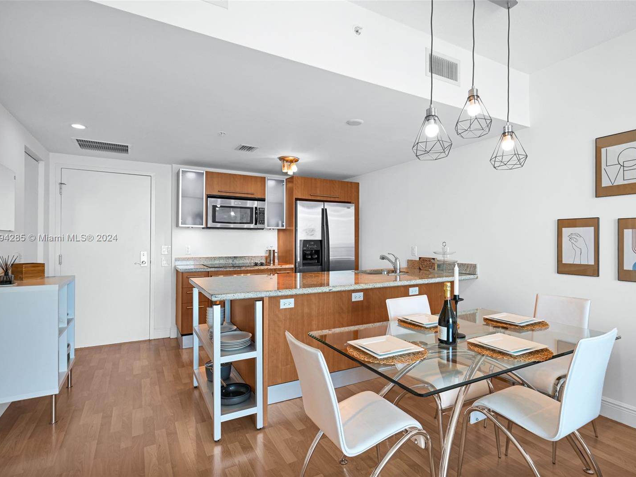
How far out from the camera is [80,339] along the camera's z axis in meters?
4.38

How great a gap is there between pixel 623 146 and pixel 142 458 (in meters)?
3.74

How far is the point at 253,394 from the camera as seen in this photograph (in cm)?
260

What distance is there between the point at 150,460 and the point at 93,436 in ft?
1.82

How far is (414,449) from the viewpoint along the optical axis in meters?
2.18

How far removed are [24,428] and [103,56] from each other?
2.48 metres

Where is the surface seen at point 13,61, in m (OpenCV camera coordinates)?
(-1.71, -1.00, 2.08)

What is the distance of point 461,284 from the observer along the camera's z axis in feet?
12.3

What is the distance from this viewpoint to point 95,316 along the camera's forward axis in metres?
4.45

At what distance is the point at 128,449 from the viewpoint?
7.27 feet

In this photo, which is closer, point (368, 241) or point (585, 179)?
point (585, 179)

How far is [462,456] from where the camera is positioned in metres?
1.88

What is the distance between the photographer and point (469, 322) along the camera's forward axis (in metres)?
2.29

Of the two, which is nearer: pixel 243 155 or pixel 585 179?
pixel 585 179

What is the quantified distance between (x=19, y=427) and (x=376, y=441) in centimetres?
256

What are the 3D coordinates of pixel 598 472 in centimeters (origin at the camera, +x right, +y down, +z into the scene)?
(130, 108, 160)

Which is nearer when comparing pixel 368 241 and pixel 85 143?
pixel 85 143

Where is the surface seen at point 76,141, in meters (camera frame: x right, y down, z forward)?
(-2.47, -0.99, 3.76)

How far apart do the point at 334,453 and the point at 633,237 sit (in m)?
2.47

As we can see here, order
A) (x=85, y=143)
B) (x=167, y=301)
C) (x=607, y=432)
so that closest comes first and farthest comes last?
(x=607, y=432)
(x=85, y=143)
(x=167, y=301)

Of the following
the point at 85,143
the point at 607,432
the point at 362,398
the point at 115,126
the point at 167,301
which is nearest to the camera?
the point at 362,398

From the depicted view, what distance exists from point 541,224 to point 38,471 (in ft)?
12.6

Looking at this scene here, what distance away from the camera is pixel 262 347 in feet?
8.21
